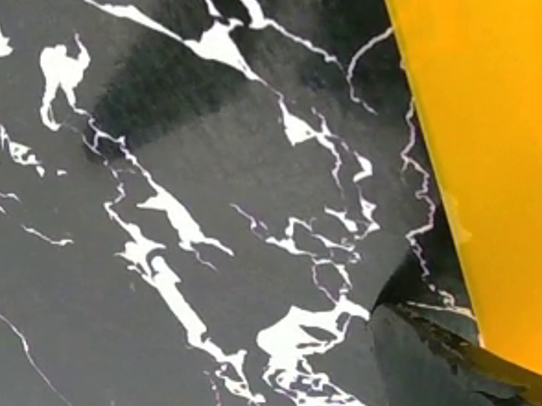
Operator: I need to know: is the point at (402,98) nearer the camera than the point at (284,283) is? True or false?
Robot: true
Operator: Estimate depth: the point at (273,17). Answer in centimeters.
Robot: 12.1 centimetres
Operator: Between the point at (402,98) and the point at (284,283), how far is it in centimeters?
Robot: 5.1 centimetres
Operator: camera to the point at (408,338) distance pls
Answer in centimeters.
Robot: 13.2 centimetres
Operator: Depth of the point at (168,143) from the viewer in centimeters?
Robot: 14.2 centimetres
Operator: From the point at (82,141), how far is the point at (168,143) in centimeters?
Robot: 2.0 centimetres
Operator: Depth of the point at (321,242) from the viewer in centimeters?
Robot: 14.7 centimetres
Operator: Estimate the distance from the camera to the point at (82,141). Answer in centimeters.
Robot: 14.8 centimetres
